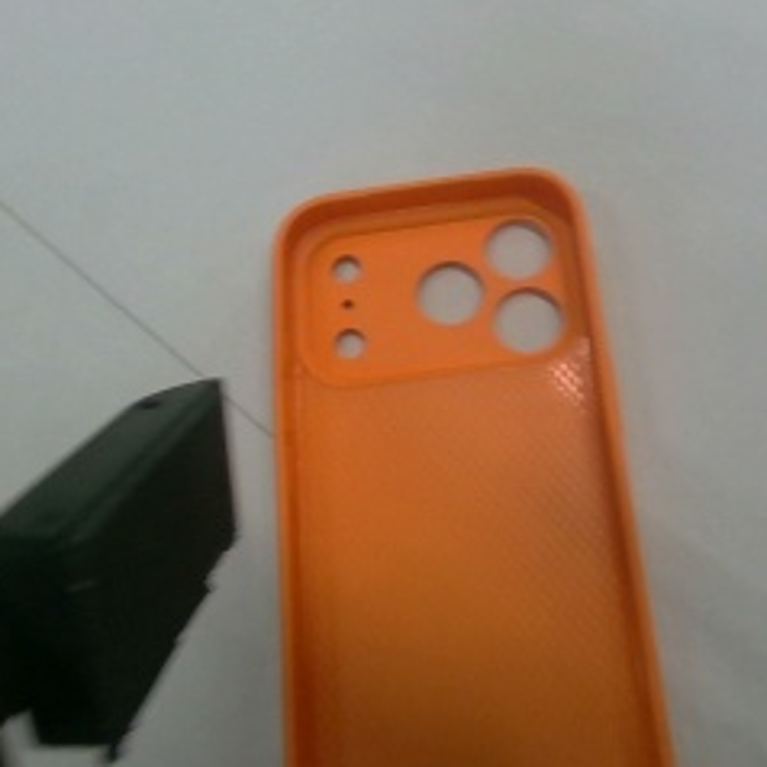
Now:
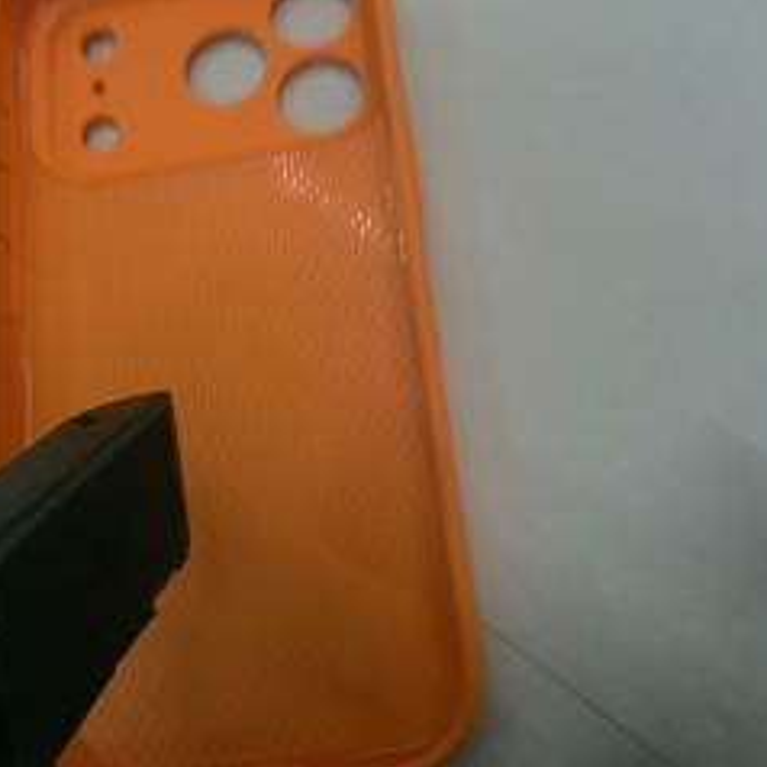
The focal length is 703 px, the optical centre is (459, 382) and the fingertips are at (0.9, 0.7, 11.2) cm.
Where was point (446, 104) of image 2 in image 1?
[630, 334]
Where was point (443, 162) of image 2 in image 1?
[629, 383]
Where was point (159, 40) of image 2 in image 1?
[395, 266]
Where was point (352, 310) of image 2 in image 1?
[561, 507]
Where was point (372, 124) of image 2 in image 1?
[571, 347]
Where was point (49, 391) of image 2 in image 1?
[323, 566]
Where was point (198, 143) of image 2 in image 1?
[429, 357]
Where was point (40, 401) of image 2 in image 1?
[315, 574]
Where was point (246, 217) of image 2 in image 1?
[471, 422]
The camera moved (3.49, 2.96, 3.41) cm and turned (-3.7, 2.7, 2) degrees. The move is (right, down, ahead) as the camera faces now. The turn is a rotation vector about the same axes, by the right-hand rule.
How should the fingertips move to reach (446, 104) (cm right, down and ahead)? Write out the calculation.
Same point in image 1: (630, 334)
Lens distortion: small
Without the rotation = (630, 334) rotated by (3.7, -2.7, -2) degrees = (594, 283)
Shift in y = 283 − 104 = 179 px
Pixels from centre = 283 − 382 = -99 px
Depth = (focal length × move down − pixels from centre × move ahead) ÷ shift = (703 × 2.96 − (-99) × 3.41) ÷ 179 = (2080.88 − (-337.59)) ÷ 179 = 2418.47 ÷ 179 = 13.5 cm
Right of the camera = (x − centre x) × depth ÷ focal length = (446 − 459) × 13.5 ÷ 703 = -0.2 cm
Down from the camera = (y − centre y) × depth ÷ focal length = (104 − 382) × 13.5 ÷ 703 = -5.3 cm
From the fingertips = (right, down, depth) − fingertips = (-0.2, -5.3, 13.5) − (0.9, 0.7, 11.2) = (-1.1, -6.0, 2.3) cm
If I closed now, would that point be between the fingertips? no
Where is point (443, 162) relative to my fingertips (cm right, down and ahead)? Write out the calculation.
Same point in image 1: (629, 383)
Lens distortion: small
Without the rotation = (629, 383) rotated by (3.7, -2.7, -2) degrees = (594, 332)
Shift in y = 332 − 162 = 170 px
Pixels from centre = 332 − 382 = -50 px
Depth = (focal length × move down − pixels from centre × move ahead) ÷ shift = (703 × 2.96 − (-50) × 3.41) ÷ 170 = (2080.88 − (-170.5)) ÷ 170 = 2251.38 ÷ 170 = 13.2 cm
Right of the camera = (x − centre x) × depth ÷ focal length = (443 − 459) × 13.2 ÷ 703 = -0.3 cm
Down from the camera = (y − centre y) × depth ÷ focal length = (162 − 382) × 13.2 ÷ 703 = -4.1 cm
From the fingertips = (right, down, depth) − fingertips = (-0.3, -4.1, 13.2) − (0.9, 0.7, 11.2) = (-1.2, -4.8, 2.0) cm
If I closed now, would that point be between the fingertips? no
